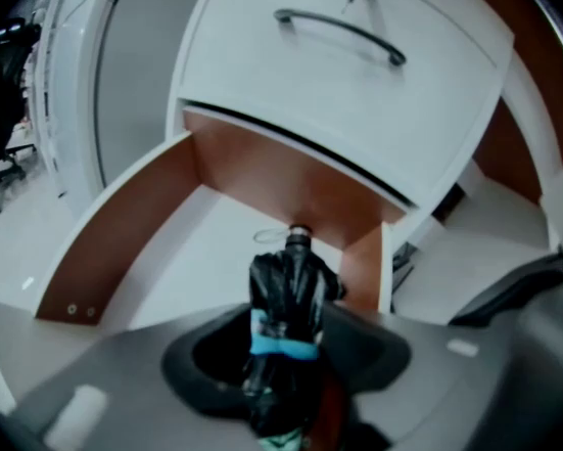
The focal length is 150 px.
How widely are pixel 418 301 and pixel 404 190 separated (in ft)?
2.09

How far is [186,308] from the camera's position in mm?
157

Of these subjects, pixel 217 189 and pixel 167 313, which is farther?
pixel 217 189

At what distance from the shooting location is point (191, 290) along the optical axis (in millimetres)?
169

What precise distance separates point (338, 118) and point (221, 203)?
0.20 metres

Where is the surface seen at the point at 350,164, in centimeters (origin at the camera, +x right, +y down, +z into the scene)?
(7.3, -6.5, 14.7)

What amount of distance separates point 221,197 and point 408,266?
81.0cm

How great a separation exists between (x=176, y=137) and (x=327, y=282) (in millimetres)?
251

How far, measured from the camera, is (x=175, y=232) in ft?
0.65

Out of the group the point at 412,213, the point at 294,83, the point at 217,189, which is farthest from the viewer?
the point at 217,189

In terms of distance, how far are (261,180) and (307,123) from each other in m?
0.09

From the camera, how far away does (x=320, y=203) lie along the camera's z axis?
7.35 inches

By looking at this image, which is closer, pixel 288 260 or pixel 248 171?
pixel 288 260

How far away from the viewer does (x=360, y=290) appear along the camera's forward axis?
0.499 feet

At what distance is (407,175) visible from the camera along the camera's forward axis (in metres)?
0.12

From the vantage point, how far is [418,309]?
0.44 m

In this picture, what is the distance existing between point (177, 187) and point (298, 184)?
171 mm

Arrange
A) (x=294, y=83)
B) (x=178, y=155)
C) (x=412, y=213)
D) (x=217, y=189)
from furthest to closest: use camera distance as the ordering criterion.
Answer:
(x=217, y=189) → (x=178, y=155) → (x=412, y=213) → (x=294, y=83)

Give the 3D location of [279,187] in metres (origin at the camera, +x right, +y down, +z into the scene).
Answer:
(-0.003, -0.048, 0.193)

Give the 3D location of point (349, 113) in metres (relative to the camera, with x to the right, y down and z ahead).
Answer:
(0.058, -0.097, 0.109)

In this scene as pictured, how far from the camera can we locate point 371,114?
10.4 cm

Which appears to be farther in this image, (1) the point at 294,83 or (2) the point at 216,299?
(2) the point at 216,299

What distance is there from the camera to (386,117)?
0.10 m
